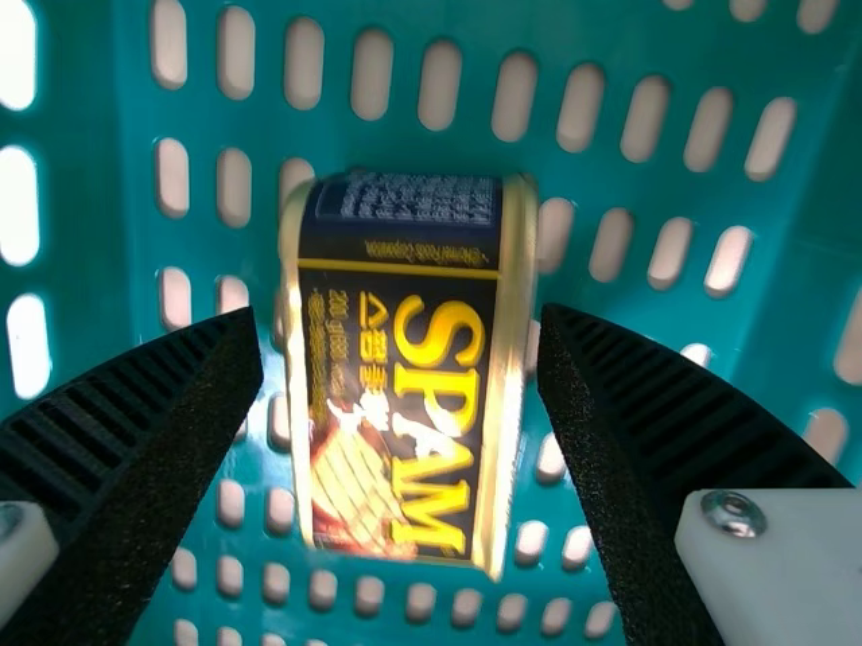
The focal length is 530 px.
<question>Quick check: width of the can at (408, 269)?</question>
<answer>Probably around 5.0 cm.</answer>
